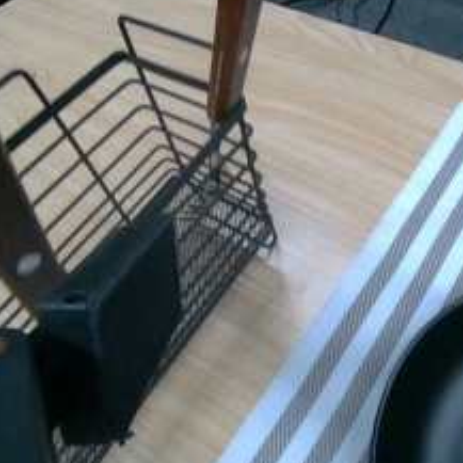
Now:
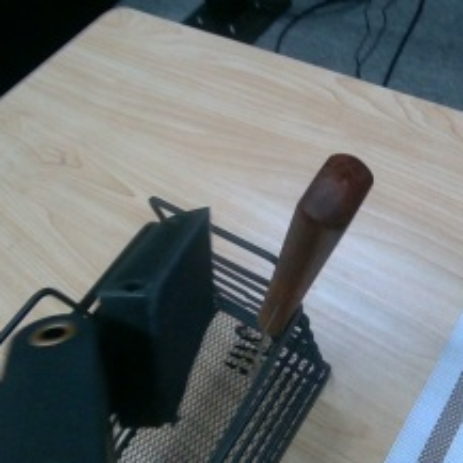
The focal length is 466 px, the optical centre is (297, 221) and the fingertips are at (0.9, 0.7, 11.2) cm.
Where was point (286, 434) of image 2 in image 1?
[225, 284]
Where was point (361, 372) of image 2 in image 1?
[305, 242]
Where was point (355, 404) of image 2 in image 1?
[297, 267]
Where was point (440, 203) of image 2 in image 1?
[384, 114]
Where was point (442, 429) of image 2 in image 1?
[373, 284]
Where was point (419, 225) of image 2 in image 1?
[365, 130]
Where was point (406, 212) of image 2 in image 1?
[354, 120]
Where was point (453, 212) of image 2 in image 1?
[395, 120]
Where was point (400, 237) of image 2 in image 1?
[347, 140]
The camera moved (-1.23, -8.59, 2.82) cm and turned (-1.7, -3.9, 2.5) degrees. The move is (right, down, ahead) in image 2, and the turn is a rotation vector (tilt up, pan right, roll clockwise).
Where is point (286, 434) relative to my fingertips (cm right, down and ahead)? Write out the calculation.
Same point in image 1: (225, 284)
Lens distortion: small
Corrected for the turn = (225, 284) rotated by (1.7, 3.9, -2.5) degrees = (260, 272)
Parallax in y = 272 - 434 = -162 px
Pixels from centre = 272 - 221 = 51 px
Depth = (focal length × move down - pixels from centre × move ahead) / parallax = (466 × (-8.59) - 51 × 2.82) / (-162) = (-4002.94 - 143.82) / (-162) = -4146.76 / (-162) = 25.6 cm
Right of the camera = (x - centre x) × depth / focal length = (286 - 297) × 25.6 / 466 = -0.6 cm
Down from the camera = (y - centre y) × depth / focal length = (434 - 221) × 25.6 / 466 = 11.7 cm
Offset = (right, down, depth) - fingertips = (-0.6, 11.7, 25.6) - (0.9, 0.7, 11.2) = (-1.5, 11.0, 14.4) cm
Between the fingers? no
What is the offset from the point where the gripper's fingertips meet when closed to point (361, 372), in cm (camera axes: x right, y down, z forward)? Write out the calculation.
Same point in image 1: (305, 242)
Lens distortion: small
Corrected for the turn = (305, 242) rotated by (1.7, 3.9, -2.5) degrees = (337, 227)
Parallax in y = 227 - 372 = -145 px
Pixels from centre = 227 - 221 = 6 px
Depth = (focal length × move down - pixels from centre × move ahead) / parallax = (466 × (-8.59) - 6 × 2.82) / (-145) = (-4002.94 - 16.92) / (-145) = -4019.86 / (-145) = 27.7 cm
Right of the camera = (x - centre x) × depth / focal length = (361 - 297) × 27.7 / 466 = 3.8 cm
Down from the camera = (y - centre y) × depth / focal length = (372 - 221) × 27.7 / 466 = 9.0 cm
Offset = (right, down, depth) - fingertips = (3.8, 9.0, 27.7) - (0.9, 0.7, 11.2) = (2.9, 8.3, 16.5) cm
Between the fingers? no
